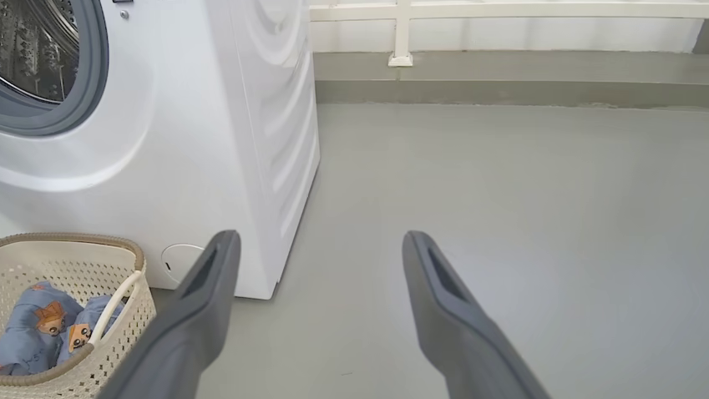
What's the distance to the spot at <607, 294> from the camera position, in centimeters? 64.9 cm from the camera.
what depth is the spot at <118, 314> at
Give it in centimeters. Roughly 50.7 cm.
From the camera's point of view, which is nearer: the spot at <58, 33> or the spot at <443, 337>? The spot at <443, 337>, I think.
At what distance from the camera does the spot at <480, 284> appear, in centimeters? Close to 66.5 cm.
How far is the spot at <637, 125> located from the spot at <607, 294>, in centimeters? That's roughly 58.6 cm.
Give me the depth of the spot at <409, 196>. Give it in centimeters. Approximately 84.7 cm.
